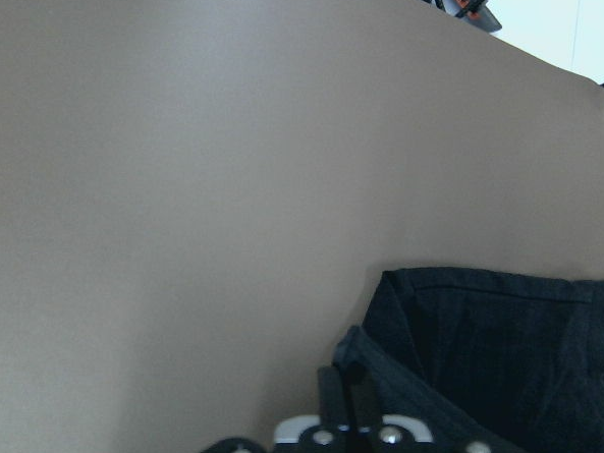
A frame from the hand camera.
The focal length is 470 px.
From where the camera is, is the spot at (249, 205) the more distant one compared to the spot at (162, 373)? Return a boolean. true
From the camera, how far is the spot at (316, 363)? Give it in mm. 236 millimetres
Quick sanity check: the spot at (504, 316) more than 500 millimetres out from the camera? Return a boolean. false
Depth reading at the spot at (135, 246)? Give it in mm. 231 millimetres
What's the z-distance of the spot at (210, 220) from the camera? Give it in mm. 244 millimetres
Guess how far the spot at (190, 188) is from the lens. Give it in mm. 246 millimetres
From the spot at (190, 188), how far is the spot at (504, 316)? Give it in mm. 188 millimetres
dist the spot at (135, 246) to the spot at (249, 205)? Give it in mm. 60 millimetres
